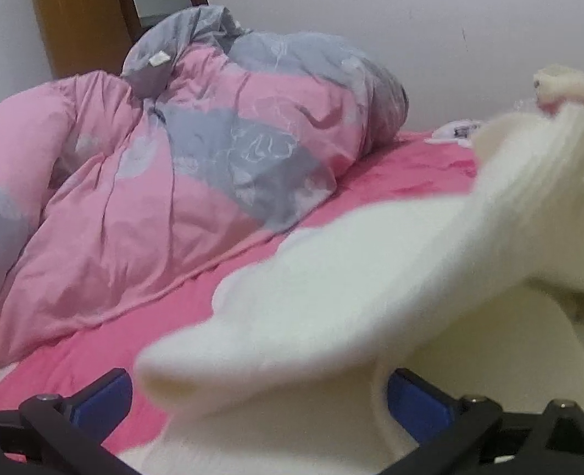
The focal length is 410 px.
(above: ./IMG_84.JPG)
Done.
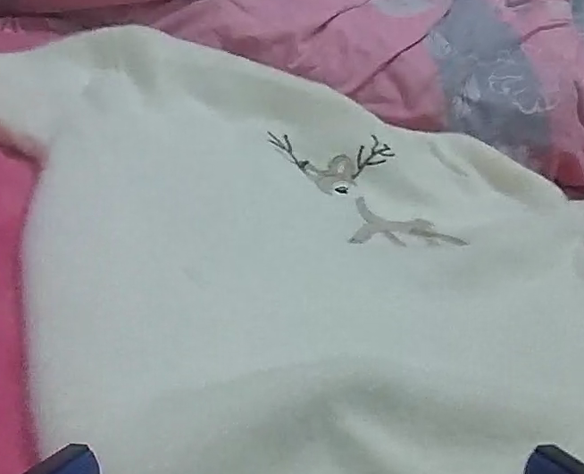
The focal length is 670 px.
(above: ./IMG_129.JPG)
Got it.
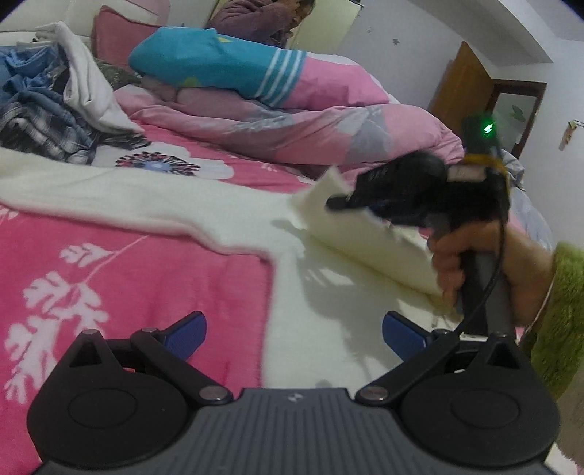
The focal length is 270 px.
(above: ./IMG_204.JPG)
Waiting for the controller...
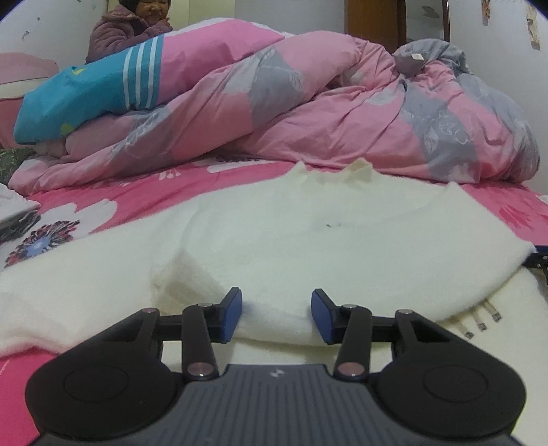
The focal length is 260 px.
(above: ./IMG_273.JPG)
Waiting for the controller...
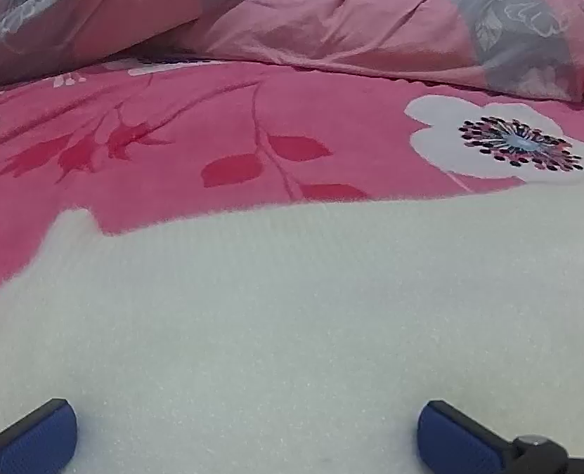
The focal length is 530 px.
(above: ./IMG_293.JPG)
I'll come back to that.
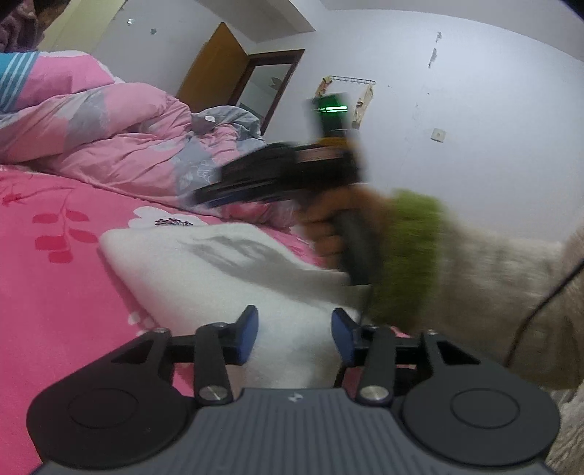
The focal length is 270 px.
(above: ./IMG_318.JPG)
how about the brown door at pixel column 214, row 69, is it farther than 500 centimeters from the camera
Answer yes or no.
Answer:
no
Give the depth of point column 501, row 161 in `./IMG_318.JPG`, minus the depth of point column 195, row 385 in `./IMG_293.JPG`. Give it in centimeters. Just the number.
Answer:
108.8
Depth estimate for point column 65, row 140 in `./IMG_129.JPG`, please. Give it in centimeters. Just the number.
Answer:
39.0
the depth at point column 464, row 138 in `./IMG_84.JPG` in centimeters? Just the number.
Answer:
72.9
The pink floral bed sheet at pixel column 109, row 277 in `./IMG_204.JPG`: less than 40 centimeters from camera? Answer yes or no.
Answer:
yes
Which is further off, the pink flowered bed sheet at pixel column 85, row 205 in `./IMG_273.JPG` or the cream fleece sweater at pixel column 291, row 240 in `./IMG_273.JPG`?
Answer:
pink flowered bed sheet
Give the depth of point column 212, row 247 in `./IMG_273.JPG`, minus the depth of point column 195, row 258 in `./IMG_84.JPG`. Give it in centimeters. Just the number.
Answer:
-24.0
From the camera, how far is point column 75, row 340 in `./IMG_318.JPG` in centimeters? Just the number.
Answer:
13.3
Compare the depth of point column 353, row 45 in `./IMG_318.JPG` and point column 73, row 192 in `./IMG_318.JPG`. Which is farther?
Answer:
point column 353, row 45 in `./IMG_318.JPG`
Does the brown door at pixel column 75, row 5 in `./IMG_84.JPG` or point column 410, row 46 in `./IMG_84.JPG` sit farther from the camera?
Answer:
brown door at pixel column 75, row 5 in `./IMG_84.JPG`
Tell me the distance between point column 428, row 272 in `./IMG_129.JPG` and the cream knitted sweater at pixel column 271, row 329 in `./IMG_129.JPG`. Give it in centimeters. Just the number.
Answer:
14.9
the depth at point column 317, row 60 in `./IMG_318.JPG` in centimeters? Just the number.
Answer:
203.2
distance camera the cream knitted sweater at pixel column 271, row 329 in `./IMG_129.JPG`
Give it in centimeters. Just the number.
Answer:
30.7
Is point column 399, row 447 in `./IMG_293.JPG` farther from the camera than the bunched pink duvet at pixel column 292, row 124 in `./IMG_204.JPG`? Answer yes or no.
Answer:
no
